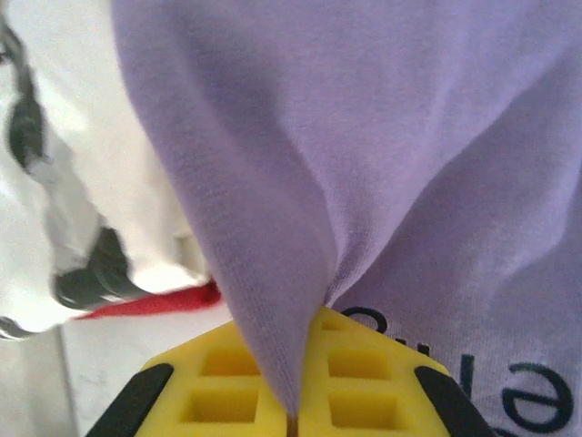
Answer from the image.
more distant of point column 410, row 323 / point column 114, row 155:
point column 114, row 155
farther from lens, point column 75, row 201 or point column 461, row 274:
point column 75, row 201
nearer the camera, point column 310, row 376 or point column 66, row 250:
point column 310, row 376
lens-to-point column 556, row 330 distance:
0.116 metres
